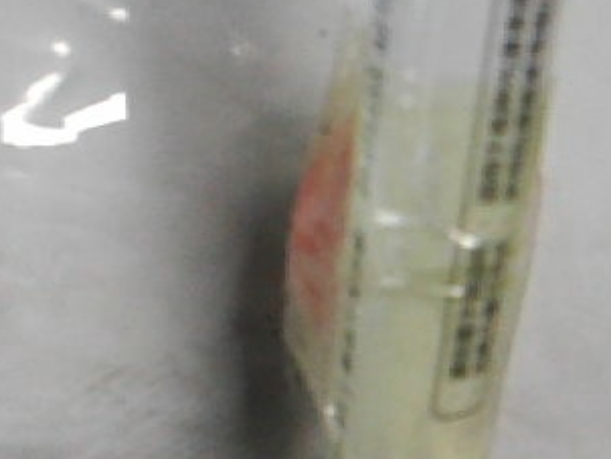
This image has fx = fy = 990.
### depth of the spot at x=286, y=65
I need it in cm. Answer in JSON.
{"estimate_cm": 9.7}

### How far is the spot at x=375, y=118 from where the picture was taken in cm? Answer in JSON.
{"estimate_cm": 8.0}

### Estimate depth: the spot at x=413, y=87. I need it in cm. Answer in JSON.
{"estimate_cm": 7.7}

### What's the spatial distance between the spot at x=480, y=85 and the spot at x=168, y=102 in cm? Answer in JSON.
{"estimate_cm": 3.1}

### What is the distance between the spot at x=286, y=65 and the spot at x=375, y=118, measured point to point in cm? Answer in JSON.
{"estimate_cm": 1.9}

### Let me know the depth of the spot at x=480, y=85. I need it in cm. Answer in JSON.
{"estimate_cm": 7.6}

